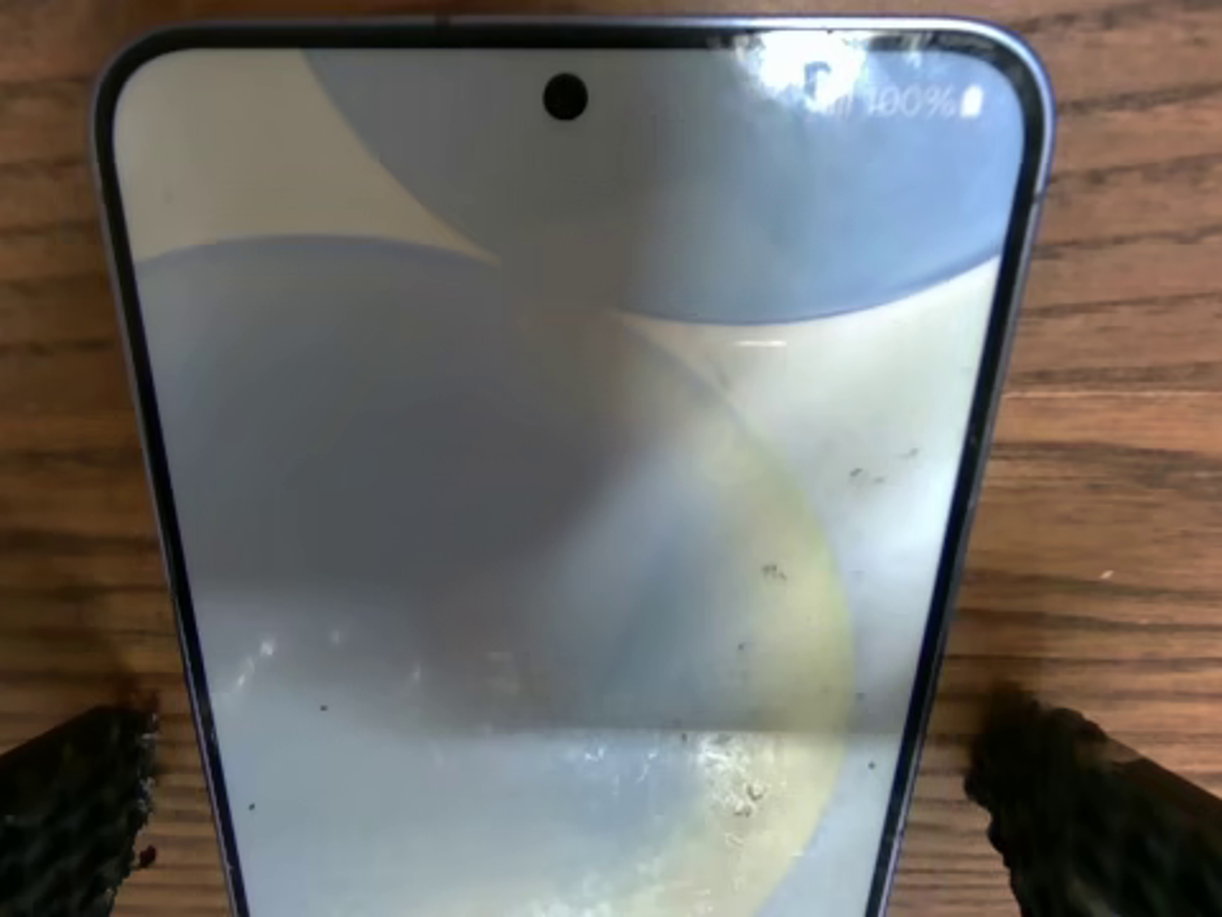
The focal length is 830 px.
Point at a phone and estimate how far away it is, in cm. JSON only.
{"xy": [574, 276], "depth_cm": 7.2}
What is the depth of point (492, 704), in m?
0.089
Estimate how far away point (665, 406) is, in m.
0.076
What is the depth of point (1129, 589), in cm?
8.9
